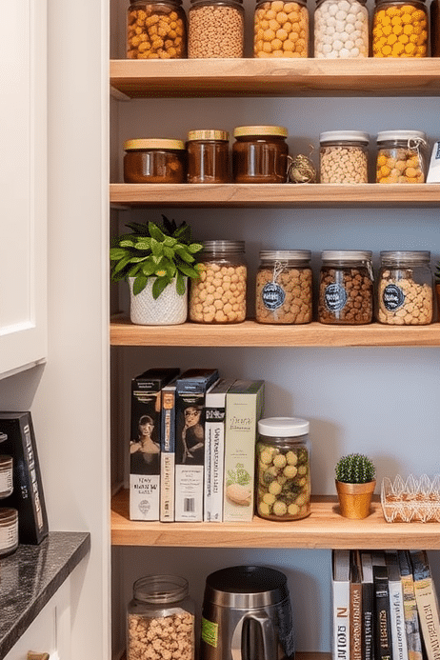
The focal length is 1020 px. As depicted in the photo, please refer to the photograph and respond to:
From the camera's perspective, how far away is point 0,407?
204 centimetres

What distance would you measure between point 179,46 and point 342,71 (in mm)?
349

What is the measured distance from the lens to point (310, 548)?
6.74ft

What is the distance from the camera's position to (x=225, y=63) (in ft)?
6.46

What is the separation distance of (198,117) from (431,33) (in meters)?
0.57

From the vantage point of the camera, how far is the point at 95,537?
2.02 metres

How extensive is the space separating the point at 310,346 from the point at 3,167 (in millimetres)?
699

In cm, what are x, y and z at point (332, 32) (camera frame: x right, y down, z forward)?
(22, -59, 199)

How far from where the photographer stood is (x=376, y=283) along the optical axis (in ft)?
7.11

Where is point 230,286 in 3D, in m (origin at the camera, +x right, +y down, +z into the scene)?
(0.02, -0.09, 2.07)

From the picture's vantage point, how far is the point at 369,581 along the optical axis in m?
2.04

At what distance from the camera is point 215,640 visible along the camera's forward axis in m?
2.07

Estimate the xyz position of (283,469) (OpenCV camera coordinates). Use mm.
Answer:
(128, 277, 2060)

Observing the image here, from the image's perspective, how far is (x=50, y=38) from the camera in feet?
6.41

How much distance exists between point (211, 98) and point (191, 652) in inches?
46.5

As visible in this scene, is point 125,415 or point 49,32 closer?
point 49,32

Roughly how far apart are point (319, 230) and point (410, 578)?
777 mm

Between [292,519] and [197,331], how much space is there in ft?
1.39

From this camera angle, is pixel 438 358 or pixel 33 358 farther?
pixel 438 358

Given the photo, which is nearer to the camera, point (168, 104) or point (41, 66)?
point (41, 66)

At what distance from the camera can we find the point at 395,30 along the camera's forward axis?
198 cm
